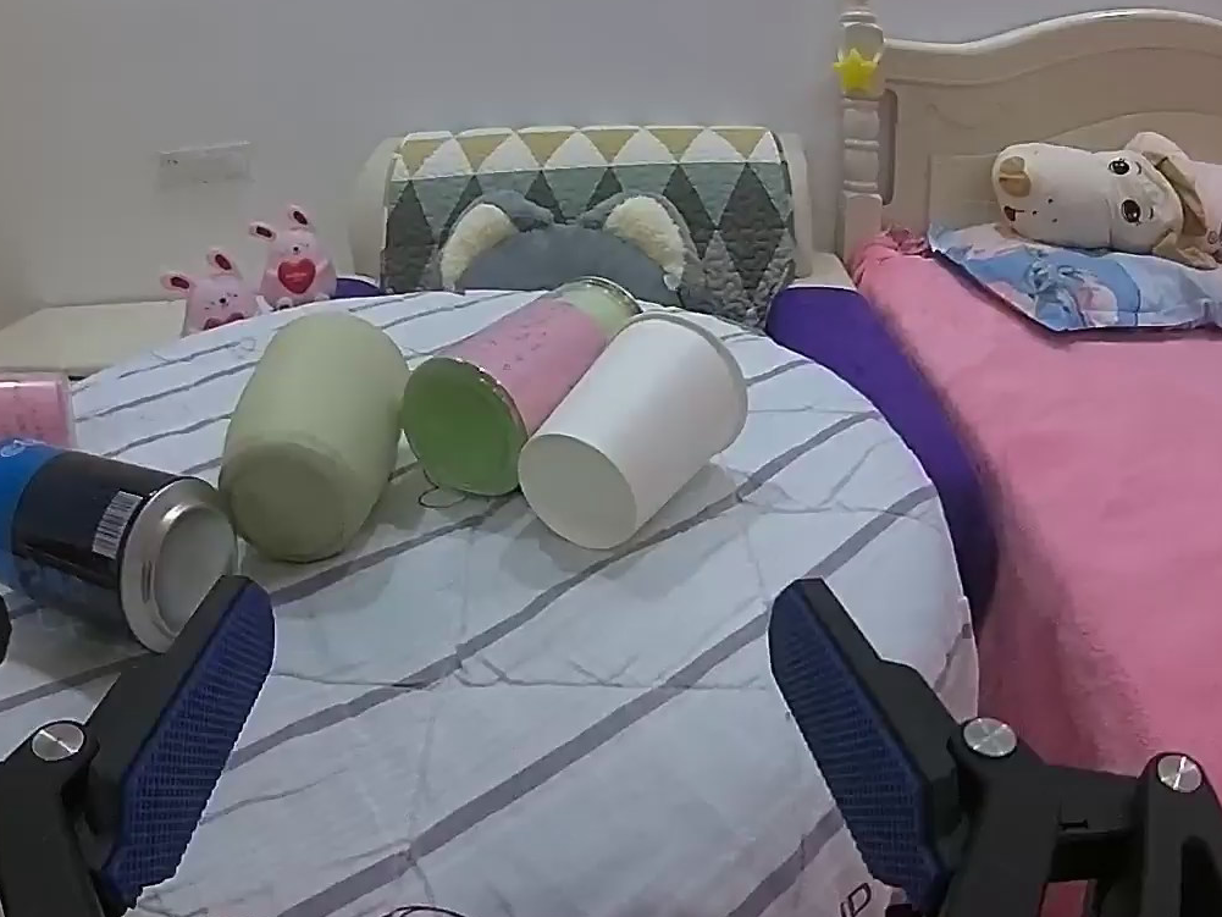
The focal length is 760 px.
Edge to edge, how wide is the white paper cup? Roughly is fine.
6 cm
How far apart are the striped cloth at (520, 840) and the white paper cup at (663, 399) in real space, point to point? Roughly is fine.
17 cm
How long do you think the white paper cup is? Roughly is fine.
10 cm
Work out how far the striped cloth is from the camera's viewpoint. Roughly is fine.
17 cm
